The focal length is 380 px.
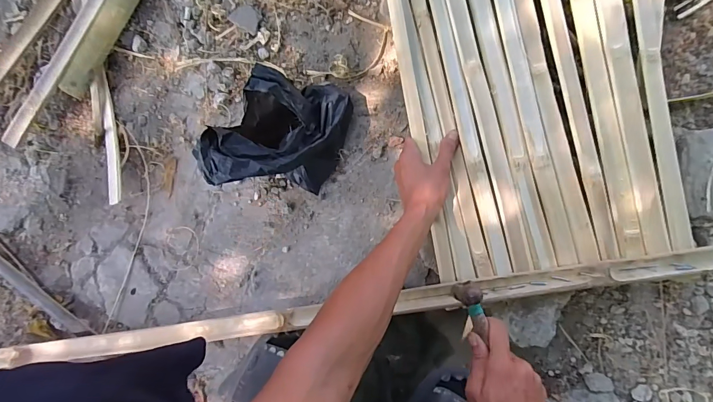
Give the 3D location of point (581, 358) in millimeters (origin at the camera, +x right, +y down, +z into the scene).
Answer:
(355, 248, 594)

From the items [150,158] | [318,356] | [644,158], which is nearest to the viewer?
[318,356]

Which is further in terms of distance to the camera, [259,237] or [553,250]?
[259,237]

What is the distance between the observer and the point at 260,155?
561mm

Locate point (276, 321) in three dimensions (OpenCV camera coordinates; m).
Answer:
(-0.123, 0.185, 0.581)

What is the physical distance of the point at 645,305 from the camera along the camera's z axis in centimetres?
59.4

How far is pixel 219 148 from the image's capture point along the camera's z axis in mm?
541

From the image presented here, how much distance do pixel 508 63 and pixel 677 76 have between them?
0.988 feet

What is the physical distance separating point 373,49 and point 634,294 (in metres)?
0.582

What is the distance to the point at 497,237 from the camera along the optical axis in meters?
0.553

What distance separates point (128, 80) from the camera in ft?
2.282

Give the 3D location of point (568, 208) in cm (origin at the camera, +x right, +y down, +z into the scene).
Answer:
(30.5, 1.0, 54.3)

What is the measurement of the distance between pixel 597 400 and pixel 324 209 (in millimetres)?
521

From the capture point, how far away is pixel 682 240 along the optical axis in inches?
20.64

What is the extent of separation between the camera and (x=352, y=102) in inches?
25.58

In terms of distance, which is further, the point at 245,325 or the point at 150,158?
the point at 150,158

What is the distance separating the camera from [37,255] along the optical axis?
0.707 meters

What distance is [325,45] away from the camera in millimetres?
657

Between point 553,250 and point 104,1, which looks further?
point 104,1

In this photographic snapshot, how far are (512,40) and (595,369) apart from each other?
0.522 metres

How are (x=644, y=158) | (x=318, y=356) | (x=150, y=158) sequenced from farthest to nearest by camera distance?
(x=150, y=158)
(x=644, y=158)
(x=318, y=356)

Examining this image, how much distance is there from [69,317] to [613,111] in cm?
97.2

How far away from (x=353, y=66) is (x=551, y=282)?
46.1cm
